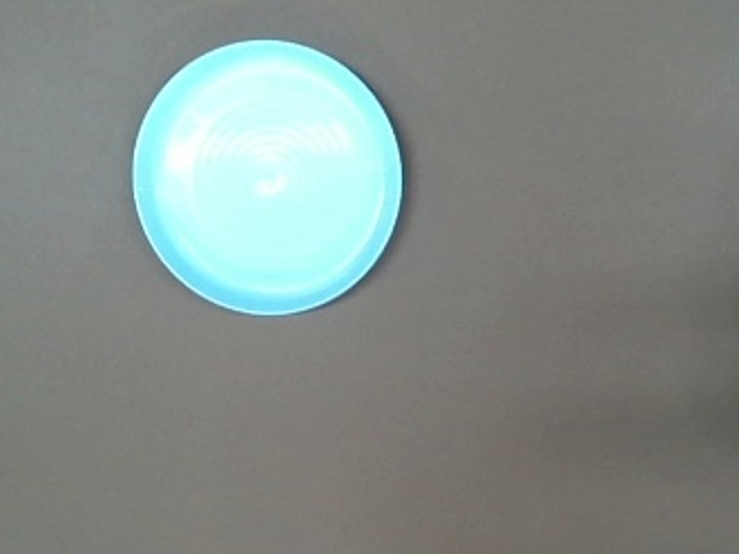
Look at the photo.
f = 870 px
**How far are pixel <699, 461> and pixel <170, 342> from each other (inches)?**
About 15.5 inches.

**what depth is pixel <639, 108> at
(in inches)**
About 23.3 inches.

**Range to pixel <59, 273> (inches)?**
About 25.2 inches.

